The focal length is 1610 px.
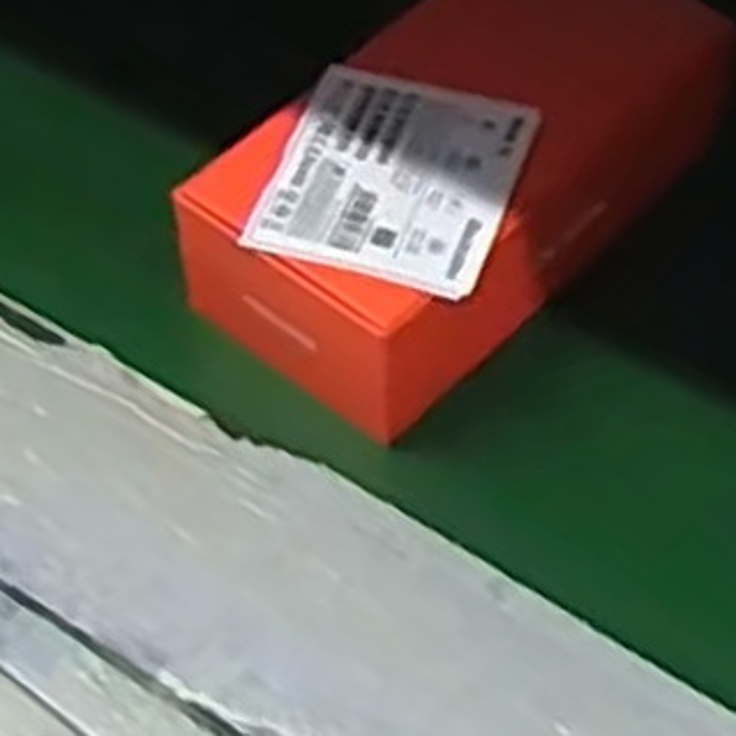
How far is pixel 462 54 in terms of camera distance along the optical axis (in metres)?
0.542

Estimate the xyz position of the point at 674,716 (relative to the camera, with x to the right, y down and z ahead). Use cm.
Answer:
(8.4, 9.6, 43.9)

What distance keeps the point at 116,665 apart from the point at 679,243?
0.453m

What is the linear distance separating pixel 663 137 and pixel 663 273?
28.4cm

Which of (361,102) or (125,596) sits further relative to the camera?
(361,102)

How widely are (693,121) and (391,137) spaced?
0.371ft

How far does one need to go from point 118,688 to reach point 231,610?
0.129ft

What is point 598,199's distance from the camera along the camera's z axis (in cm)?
53.4

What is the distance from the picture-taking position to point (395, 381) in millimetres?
494

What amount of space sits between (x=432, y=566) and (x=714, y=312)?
0.417 metres

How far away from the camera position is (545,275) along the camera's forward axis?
21.16 inches

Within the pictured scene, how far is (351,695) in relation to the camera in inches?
17.58

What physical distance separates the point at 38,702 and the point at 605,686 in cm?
16.1

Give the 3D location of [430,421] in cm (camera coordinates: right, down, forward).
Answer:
(2.0, 1.7, 52.1)

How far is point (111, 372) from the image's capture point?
0.519 meters

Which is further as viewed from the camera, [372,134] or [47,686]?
[372,134]

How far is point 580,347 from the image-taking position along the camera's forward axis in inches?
21.20

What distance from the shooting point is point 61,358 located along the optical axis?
1.714 ft

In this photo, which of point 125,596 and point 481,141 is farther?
point 481,141

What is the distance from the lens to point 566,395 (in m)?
0.527

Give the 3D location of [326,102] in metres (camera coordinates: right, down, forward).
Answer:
(-0.014, -0.085, 0.527)
